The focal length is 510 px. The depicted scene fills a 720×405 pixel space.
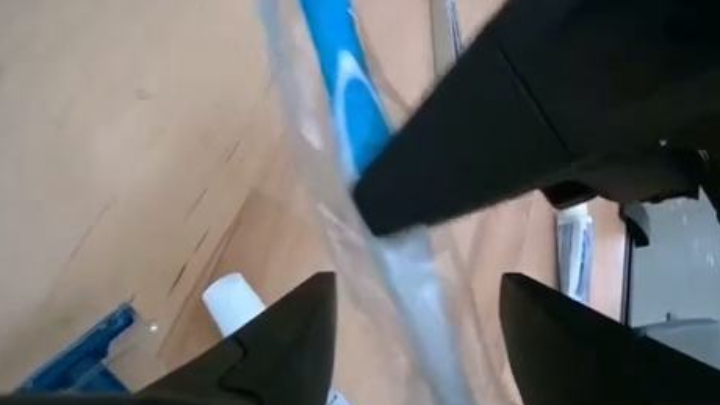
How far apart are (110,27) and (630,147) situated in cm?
17.0

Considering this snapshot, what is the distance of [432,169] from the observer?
0.089 m

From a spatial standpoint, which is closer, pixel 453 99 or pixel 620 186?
pixel 453 99

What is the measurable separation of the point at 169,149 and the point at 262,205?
0.135 ft

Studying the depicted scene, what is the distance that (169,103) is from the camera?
0.188m

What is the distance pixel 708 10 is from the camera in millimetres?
79

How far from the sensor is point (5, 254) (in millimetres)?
147

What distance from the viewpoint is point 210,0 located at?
0.681 feet

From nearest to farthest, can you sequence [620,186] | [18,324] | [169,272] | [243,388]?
[243,388] → [620,186] → [18,324] → [169,272]

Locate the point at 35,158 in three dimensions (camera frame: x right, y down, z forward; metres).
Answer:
(-0.099, -0.013, 0.156)

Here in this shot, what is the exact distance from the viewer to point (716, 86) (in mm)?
79

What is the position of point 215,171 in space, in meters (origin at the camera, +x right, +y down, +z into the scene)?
(-0.055, -0.012, 0.195)

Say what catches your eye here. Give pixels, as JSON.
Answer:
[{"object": "wrapped toothbrush", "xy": [326, 50]}]

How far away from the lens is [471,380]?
27.2 cm

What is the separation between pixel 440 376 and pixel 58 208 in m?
0.187

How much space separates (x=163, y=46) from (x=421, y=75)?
148 mm

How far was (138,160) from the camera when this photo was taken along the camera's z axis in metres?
0.177

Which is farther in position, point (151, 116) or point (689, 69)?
point (151, 116)
